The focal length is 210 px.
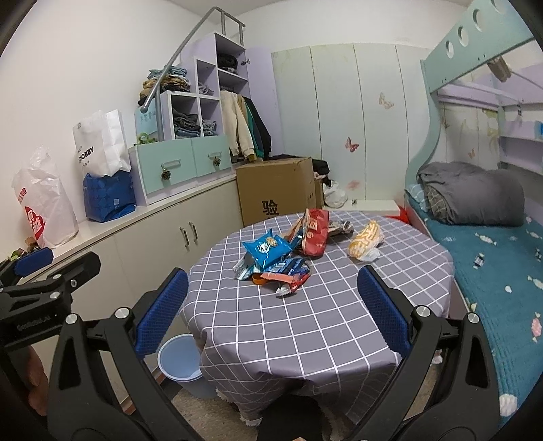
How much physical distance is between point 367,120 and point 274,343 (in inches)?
70.86

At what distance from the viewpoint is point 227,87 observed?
5.531 ft

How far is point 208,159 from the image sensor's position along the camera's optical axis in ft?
4.127

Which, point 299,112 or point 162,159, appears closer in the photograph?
point 162,159

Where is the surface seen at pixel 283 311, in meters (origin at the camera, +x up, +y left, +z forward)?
(-0.158, -0.017, 0.297)

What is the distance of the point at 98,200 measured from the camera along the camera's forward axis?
2.220 ft

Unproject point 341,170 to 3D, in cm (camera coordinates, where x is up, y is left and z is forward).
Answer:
(35.2, -61.6, 177.8)

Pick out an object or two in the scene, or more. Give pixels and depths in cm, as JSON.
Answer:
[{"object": "round counter", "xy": [305, 325], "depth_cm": 26.1}, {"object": "wrappers", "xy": [277, 254], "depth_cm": 40.2}]

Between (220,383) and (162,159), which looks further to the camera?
(162,159)

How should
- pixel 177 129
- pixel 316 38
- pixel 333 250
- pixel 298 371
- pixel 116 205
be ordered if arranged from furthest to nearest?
pixel 316 38
pixel 177 129
pixel 116 205
pixel 333 250
pixel 298 371

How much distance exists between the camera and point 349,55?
1390 millimetres

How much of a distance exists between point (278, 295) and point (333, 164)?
1651 mm

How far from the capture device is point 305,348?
0.221 meters

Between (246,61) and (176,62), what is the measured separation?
683 mm

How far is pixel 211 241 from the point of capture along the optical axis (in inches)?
46.24

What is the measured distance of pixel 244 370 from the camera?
214 mm

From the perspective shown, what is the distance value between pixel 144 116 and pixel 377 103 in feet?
5.815

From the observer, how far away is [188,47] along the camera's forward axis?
1.265 metres
